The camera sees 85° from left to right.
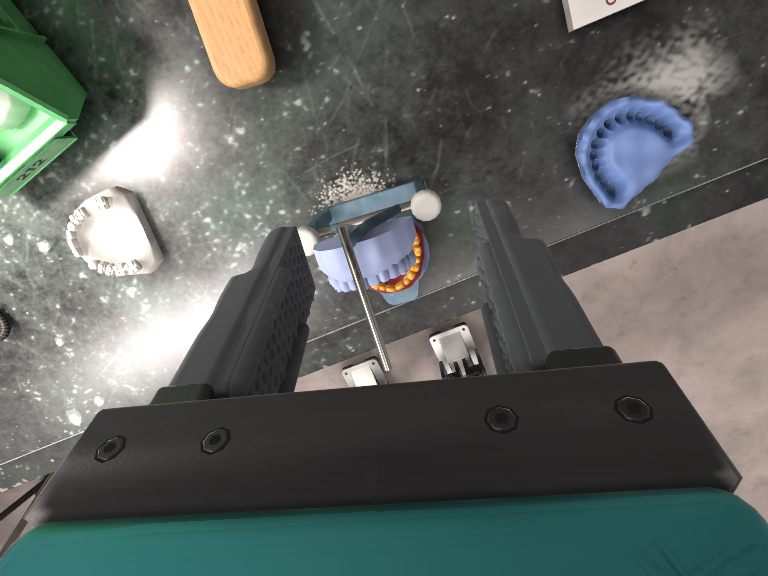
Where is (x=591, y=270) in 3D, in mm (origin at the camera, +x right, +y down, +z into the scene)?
(552, -47, 1119)

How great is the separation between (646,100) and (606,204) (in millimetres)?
68

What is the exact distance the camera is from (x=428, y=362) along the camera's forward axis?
1.238m

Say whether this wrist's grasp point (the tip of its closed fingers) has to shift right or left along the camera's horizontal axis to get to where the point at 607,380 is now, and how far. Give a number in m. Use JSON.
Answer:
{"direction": "right", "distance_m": 0.031}

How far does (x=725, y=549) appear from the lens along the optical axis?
43 mm

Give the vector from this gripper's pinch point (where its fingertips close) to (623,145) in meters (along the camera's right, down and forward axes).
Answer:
(0.157, -0.080, 0.126)

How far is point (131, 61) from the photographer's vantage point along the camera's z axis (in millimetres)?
285

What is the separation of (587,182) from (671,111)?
0.210 ft

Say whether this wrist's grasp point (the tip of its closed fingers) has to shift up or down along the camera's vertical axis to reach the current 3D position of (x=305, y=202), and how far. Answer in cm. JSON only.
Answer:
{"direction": "up", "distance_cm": 5.0}

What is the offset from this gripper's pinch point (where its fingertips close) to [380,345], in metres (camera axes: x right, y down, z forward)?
(-0.004, 0.040, 0.031)

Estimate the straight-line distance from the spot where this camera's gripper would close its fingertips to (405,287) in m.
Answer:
0.161

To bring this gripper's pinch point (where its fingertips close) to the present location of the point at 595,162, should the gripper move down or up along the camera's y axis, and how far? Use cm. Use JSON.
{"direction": "up", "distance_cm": 7.3}

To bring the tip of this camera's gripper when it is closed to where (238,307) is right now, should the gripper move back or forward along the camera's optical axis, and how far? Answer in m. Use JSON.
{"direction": "back", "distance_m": 0.042}

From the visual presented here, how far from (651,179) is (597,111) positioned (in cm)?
6.0

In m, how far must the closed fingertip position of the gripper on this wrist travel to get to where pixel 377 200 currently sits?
0.163

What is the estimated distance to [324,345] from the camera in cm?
36.6

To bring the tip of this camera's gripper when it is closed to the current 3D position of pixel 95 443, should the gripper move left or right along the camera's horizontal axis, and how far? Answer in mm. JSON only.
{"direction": "left", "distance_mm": 49}

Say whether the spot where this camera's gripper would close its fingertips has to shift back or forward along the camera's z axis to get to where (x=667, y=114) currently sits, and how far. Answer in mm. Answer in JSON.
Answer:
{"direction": "forward", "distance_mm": 122}

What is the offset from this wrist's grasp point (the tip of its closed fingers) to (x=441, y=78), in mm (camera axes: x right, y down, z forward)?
(37, -126, 130)

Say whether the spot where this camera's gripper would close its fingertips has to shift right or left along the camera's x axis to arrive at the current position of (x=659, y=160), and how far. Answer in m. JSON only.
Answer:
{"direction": "right", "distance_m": 0.183}
